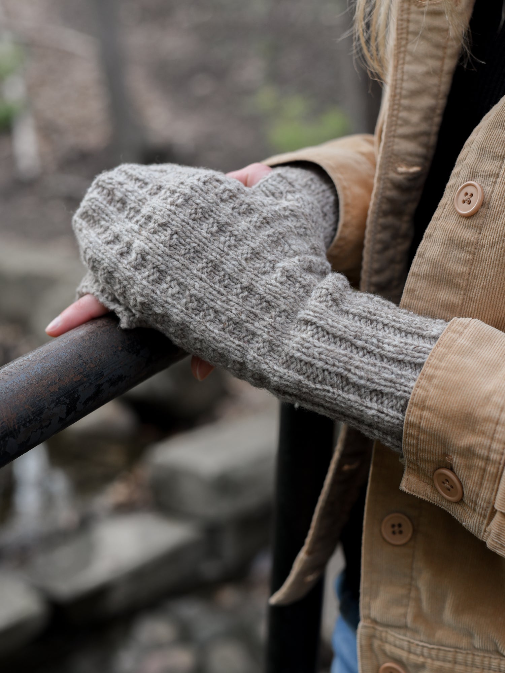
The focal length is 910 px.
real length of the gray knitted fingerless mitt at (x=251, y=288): 23.0 centimeters
